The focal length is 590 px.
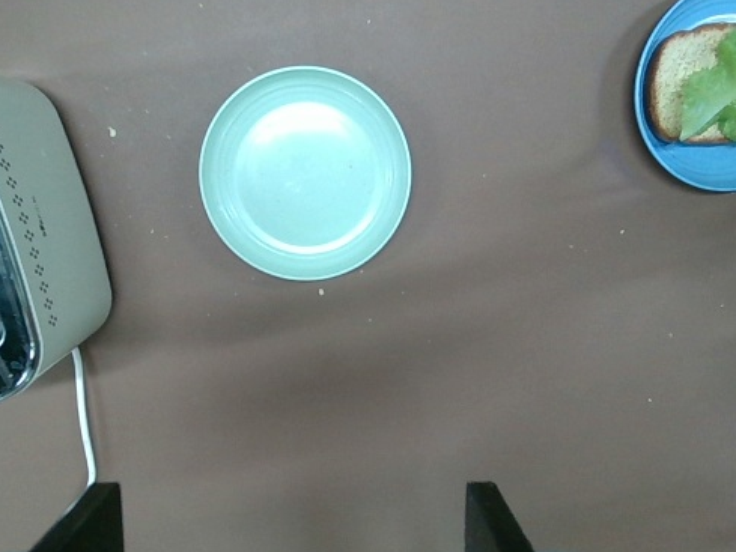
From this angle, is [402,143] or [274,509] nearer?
[402,143]

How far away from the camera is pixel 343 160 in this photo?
0.560 meters

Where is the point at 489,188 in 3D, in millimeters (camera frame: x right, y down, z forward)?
(121, -87, 589)

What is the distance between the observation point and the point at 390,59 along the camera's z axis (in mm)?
554

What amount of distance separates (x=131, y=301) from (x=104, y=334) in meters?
0.046

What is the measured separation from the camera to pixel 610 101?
584mm

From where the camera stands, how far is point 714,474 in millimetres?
682

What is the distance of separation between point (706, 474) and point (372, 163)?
520 millimetres

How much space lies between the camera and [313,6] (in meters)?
0.537

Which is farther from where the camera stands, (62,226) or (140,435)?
(140,435)

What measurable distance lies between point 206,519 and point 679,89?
653 mm

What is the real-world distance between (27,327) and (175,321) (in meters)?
0.191

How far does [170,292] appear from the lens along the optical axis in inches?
22.76

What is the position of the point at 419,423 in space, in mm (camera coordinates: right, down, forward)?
(54, 159, 634)

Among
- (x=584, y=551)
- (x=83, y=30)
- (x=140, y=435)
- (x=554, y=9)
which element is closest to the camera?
(x=83, y=30)

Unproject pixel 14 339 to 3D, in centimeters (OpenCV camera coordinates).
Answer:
(-25.0, 4.5, 39.6)

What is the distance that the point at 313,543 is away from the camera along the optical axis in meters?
0.652

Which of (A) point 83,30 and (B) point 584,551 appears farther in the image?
(B) point 584,551

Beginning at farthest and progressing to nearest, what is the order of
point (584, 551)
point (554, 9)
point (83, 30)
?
point (584, 551), point (554, 9), point (83, 30)

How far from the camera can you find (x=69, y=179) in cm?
50.6

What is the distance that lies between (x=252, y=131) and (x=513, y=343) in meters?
0.345

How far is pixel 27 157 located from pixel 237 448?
356mm

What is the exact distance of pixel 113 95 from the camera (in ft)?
1.752
